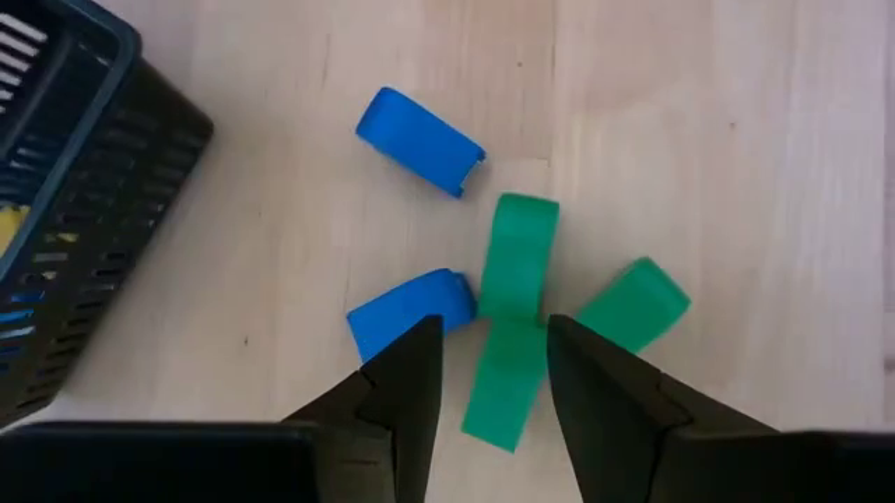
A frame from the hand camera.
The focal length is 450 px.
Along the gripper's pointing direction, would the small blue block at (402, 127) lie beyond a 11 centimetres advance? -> nope
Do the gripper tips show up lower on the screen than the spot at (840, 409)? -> Nope.
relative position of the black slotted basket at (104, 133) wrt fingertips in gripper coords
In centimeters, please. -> Roughly 10.6 centimetres to the left, 4.5 centimetres up and 3.1 centimetres forward.
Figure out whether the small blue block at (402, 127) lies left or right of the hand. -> The answer is left.
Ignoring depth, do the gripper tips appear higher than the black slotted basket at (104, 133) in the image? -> Nope.
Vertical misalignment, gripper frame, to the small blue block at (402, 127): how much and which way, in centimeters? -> Shift 4.5 centimetres up to line up.
